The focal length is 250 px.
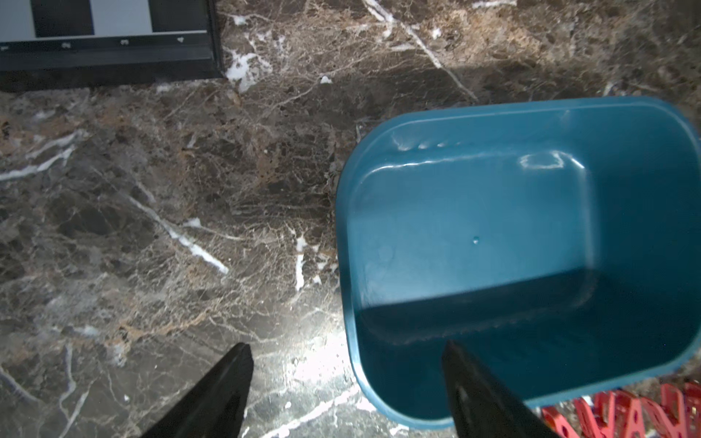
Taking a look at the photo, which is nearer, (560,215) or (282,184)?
(282,184)

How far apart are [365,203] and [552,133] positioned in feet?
0.495

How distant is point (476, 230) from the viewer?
20.6 cm

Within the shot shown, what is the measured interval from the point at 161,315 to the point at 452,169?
0.808 ft

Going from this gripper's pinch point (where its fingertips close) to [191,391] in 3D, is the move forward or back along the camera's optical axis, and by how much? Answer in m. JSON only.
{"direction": "back", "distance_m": 0.025}

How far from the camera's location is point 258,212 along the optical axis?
18.7 centimetres

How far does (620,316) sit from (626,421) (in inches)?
4.09

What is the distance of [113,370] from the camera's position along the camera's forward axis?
175mm

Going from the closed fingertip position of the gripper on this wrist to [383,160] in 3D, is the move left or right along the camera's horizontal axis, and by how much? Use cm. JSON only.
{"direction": "right", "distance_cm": 3.0}

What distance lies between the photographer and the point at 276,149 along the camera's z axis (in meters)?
0.188

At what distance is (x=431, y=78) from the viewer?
204mm

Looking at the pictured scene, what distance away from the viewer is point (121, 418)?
0.175 m

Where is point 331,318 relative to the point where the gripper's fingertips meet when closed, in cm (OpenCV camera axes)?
(-1.0, 2.8, 9.9)

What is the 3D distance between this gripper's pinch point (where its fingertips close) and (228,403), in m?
0.041

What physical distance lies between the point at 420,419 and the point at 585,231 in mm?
211

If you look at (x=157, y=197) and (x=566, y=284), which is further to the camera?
(x=566, y=284)

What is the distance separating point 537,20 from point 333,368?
0.329 metres

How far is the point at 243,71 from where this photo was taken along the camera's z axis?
0.185 metres

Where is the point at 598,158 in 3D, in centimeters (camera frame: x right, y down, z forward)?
(21.1, -4.2, 20.3)

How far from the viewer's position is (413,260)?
19.9cm

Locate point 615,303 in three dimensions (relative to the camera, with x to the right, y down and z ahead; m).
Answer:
(0.225, 0.071, 0.203)

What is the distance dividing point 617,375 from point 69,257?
37.1cm

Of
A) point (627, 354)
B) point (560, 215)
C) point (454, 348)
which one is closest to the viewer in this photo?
point (454, 348)

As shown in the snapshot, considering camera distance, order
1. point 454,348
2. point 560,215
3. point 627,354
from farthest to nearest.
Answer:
point 560,215, point 627,354, point 454,348

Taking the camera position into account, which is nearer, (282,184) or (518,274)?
(282,184)

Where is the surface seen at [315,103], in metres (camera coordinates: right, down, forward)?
(-0.022, -0.080, 0.192)

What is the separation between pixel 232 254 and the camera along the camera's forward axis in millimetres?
185
